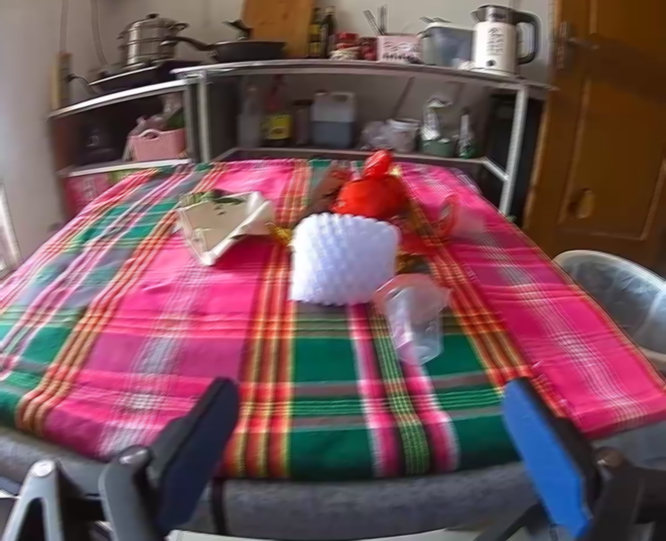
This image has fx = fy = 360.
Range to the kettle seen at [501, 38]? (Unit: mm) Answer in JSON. {"value_mm": 815}
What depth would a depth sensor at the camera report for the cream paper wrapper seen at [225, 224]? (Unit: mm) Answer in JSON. {"value_mm": 338}
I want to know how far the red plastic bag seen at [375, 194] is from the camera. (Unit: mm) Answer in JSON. {"value_mm": 309}
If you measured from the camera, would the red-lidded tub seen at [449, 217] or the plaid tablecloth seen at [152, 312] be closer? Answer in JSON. {"value": "plaid tablecloth"}
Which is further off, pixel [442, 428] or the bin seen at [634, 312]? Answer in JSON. {"value": "bin seen at [634, 312]"}
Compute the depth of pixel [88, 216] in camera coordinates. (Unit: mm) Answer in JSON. {"value_mm": 419}
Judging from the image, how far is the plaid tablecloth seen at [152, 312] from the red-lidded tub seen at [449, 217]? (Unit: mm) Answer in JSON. {"value_mm": 275}
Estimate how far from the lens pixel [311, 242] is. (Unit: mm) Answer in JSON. {"value_mm": 235}
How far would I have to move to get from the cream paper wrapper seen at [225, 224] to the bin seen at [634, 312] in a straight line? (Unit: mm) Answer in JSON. {"value_mm": 572}
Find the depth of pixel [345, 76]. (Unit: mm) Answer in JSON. {"value_mm": 1302}
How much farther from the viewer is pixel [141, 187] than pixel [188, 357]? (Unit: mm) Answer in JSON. {"value_mm": 319}
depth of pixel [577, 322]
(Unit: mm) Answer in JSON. {"value_mm": 231}
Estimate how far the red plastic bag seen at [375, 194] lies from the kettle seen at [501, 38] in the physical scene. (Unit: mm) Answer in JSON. {"value_mm": 916}
